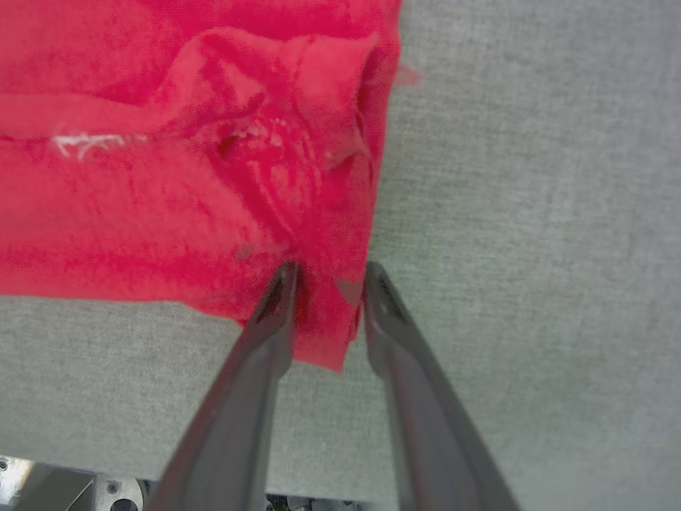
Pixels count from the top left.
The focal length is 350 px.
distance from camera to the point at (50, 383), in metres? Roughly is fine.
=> The point at (50, 383) sits about 0.11 metres away.
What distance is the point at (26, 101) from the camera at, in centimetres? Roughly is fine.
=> About 9 centimetres.
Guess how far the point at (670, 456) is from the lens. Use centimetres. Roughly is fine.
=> About 13 centimetres from the camera.
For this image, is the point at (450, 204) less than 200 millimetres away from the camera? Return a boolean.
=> true
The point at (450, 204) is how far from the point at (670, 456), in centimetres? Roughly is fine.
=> About 13 centimetres apart.
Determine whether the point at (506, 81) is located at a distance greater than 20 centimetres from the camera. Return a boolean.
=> false
